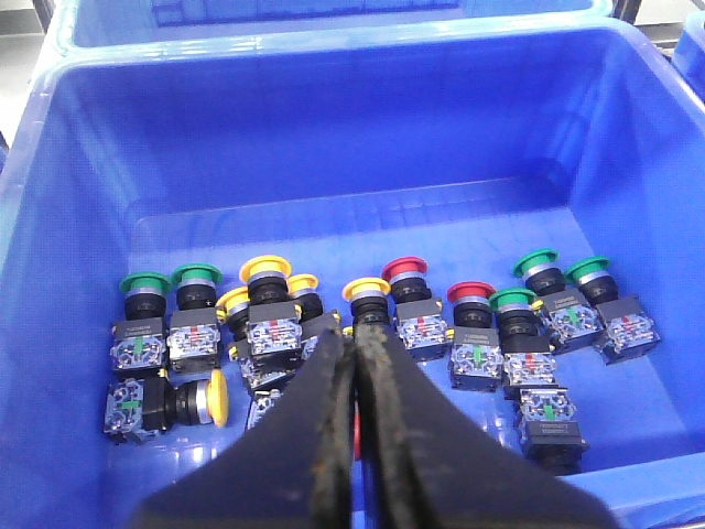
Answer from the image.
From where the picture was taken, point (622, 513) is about 21.3 centimeters away.
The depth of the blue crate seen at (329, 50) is 38.4 centimeters.
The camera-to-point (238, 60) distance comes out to 37.8 centimeters.
